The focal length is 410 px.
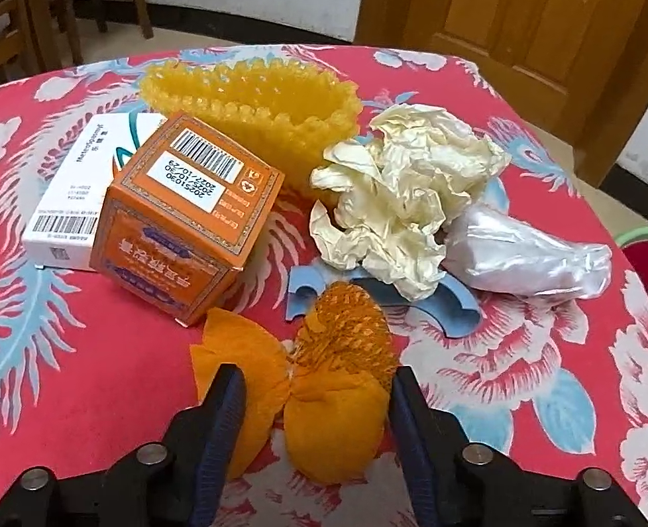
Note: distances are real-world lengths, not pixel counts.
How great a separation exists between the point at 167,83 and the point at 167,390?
0.110 metres

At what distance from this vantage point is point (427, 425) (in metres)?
0.091

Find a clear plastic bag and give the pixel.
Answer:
[527,253]

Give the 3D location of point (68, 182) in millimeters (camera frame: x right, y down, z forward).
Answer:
(-114, -37, 156)

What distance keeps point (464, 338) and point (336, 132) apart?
0.093 meters

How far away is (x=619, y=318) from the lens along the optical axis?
17.1 centimetres

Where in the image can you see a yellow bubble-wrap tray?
[256, 108]

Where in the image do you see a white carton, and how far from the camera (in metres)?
[77,194], 0.152 metres

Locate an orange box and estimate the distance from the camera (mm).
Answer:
(190,221), 105 mm

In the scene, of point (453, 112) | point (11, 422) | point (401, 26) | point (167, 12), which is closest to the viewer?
point (11, 422)

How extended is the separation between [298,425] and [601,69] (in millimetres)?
1536

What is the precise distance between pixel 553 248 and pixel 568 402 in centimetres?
6.5

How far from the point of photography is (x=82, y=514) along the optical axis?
0.060m

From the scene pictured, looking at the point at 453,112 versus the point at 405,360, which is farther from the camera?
the point at 453,112

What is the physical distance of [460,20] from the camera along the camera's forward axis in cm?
121.5

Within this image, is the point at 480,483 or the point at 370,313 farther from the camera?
the point at 370,313

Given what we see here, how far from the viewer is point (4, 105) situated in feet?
0.737

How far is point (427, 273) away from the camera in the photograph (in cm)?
13.5

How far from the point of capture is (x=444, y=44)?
4.296 feet

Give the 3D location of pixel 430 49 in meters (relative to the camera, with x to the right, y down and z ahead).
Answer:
(0.399, -0.801, 1.349)

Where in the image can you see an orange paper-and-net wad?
(328,386)

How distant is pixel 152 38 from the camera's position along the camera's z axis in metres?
1.475
